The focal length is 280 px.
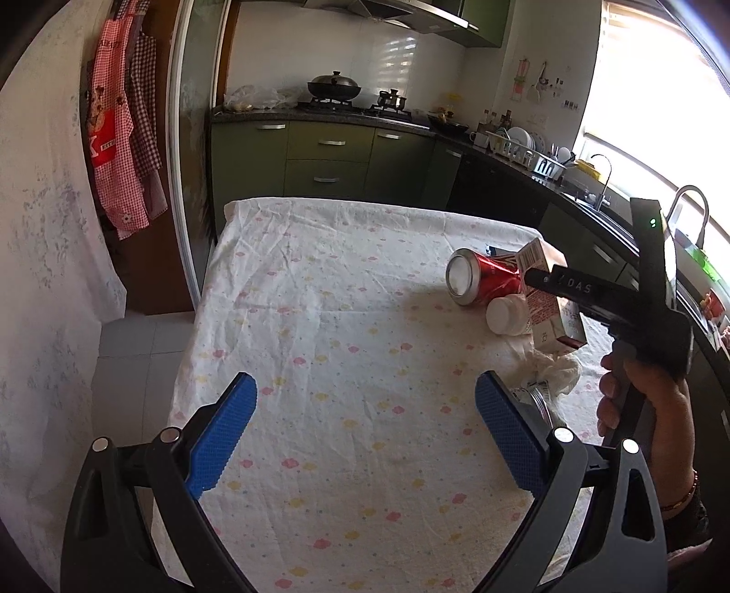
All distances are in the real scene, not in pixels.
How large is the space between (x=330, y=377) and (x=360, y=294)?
108mm

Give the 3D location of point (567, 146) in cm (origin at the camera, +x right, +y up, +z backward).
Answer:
(117.1, 87.9, -109.3)

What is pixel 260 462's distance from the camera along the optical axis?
15.5 cm

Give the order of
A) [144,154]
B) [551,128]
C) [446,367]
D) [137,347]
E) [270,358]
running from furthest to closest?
[551,128] → [137,347] → [144,154] → [446,367] → [270,358]

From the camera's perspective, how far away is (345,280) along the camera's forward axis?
314 mm

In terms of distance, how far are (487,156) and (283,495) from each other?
56.18 inches

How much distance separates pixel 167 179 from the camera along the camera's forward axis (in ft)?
2.222

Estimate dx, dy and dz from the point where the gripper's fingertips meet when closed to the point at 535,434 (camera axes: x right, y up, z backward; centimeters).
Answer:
(5.3, -0.6, 6.5)

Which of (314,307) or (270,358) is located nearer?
(270,358)

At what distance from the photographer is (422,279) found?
34.0 centimetres

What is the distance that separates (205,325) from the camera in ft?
0.746

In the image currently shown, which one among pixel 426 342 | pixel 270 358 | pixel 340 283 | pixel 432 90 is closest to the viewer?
pixel 270 358

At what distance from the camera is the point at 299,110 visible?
1.252 meters

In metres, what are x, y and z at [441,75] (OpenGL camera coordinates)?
(0.603, 1.711, -1.550)

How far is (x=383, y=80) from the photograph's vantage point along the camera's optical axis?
1.495m

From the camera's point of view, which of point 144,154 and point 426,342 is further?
point 144,154

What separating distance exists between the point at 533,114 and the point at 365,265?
1792mm

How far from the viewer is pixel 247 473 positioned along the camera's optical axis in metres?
0.146

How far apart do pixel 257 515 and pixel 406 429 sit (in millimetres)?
124

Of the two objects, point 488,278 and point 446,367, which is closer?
point 446,367

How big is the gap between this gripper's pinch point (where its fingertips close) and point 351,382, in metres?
0.093

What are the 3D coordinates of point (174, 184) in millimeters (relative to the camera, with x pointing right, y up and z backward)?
(-600, 372, -690)

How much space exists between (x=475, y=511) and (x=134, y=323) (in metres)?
1.397

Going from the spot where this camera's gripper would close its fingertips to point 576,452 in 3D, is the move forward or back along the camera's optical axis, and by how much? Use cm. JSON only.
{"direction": "back", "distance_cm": 7.7}

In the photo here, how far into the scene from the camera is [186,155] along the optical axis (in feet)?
2.633

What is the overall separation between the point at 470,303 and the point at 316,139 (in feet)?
4.368

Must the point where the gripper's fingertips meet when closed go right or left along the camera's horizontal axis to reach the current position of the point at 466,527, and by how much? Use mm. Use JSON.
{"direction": "right", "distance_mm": 72}
